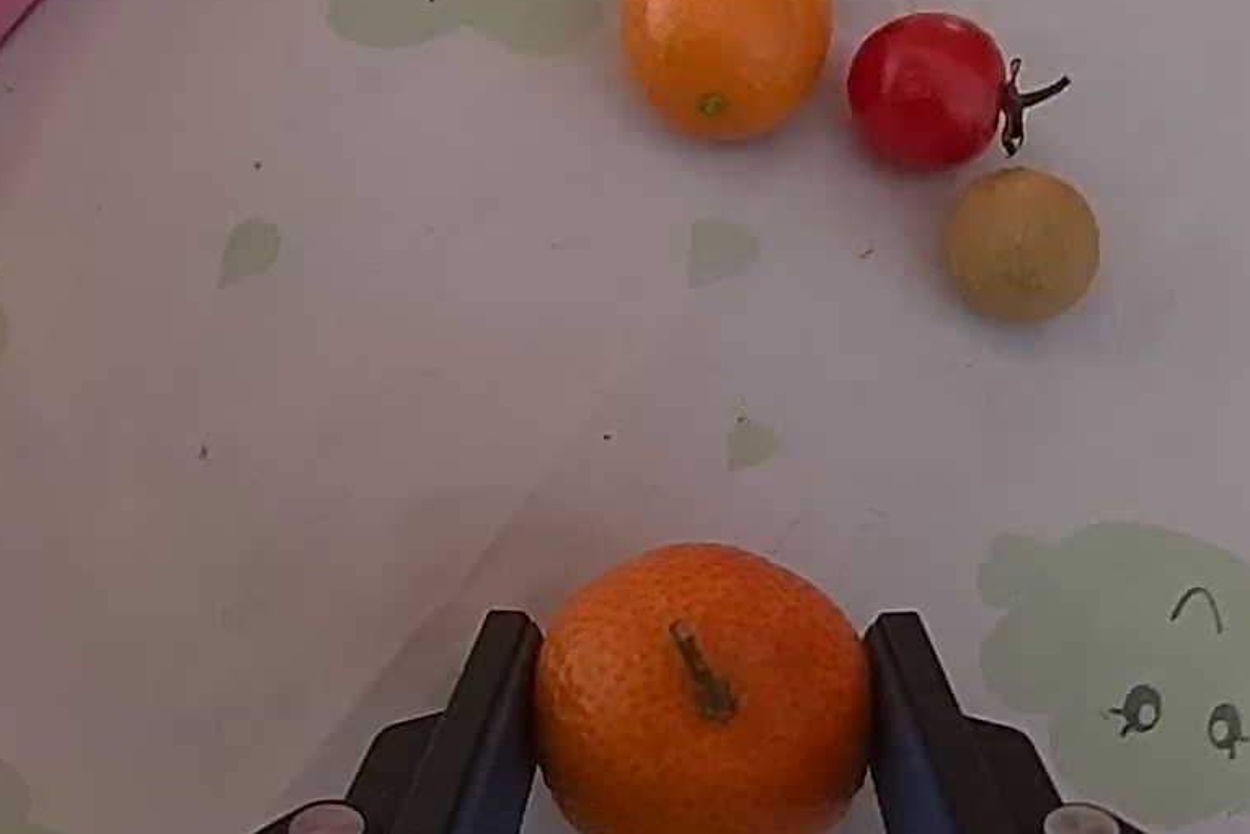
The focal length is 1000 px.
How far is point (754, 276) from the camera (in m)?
0.153
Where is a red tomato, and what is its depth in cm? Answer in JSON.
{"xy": [934, 88], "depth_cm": 14.7}
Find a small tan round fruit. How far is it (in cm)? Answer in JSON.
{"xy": [1025, 243], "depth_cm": 13.7}
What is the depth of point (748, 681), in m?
0.093
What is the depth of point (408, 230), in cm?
15.5
